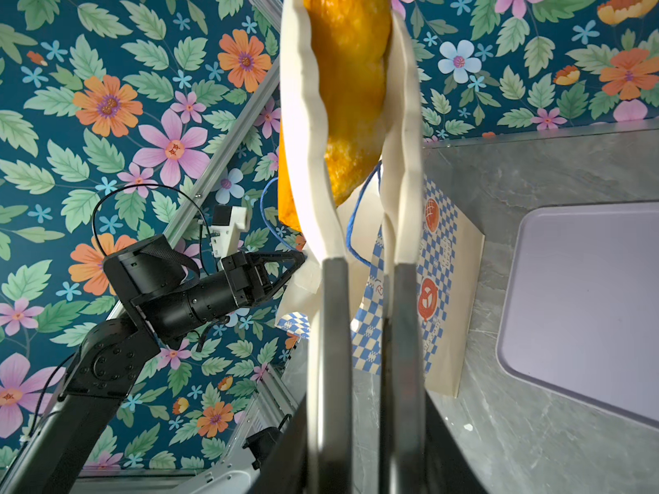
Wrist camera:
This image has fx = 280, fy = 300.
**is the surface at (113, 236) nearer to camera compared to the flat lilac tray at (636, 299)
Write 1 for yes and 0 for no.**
0

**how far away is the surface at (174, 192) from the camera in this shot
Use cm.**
65.3

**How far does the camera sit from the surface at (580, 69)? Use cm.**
39.5

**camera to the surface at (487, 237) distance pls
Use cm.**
50.2

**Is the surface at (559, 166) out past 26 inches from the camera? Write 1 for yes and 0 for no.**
0

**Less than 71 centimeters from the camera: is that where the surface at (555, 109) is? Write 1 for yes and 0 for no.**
1

